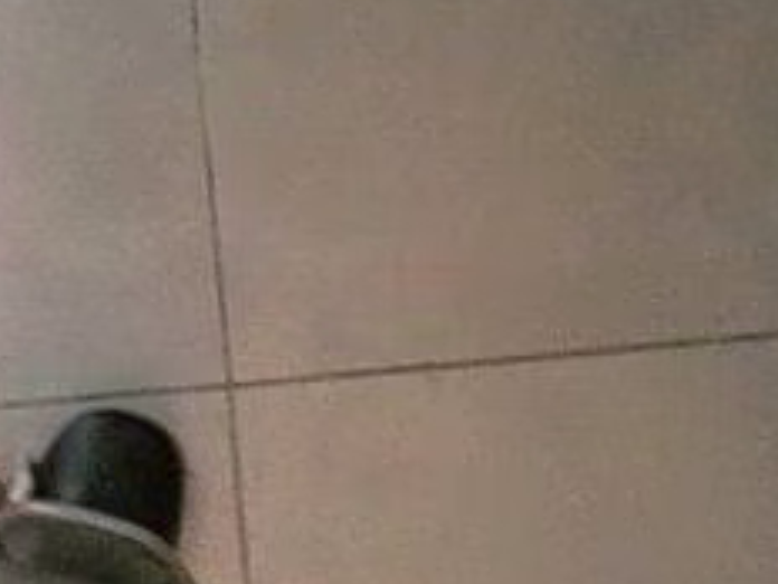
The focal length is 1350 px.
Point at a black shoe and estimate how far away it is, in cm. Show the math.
Pixel: (112, 461)
Edge pixels: (52, 444), (182, 490)
Size in pixels = √((182 − 52)² + (490 − 444)²) = 138 px
Real size ≈ 6.2 cm
Depth = focal length × real size / size in pixels = 1350 × 6.2 / 138 = 60.7 cm
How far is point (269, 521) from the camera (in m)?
0.621
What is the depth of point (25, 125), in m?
0.608
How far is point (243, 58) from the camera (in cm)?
60.7
